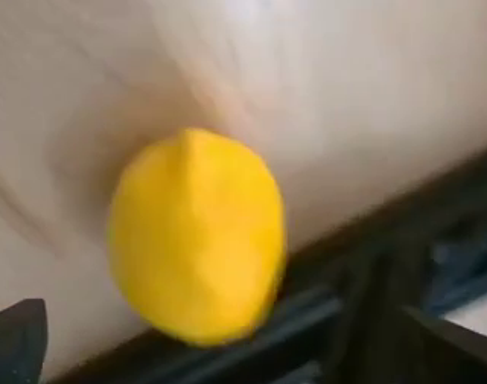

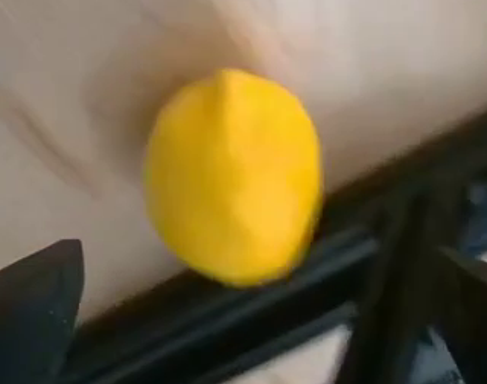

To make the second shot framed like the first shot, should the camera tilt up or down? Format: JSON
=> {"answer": "up"}
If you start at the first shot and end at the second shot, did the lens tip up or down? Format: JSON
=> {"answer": "down"}
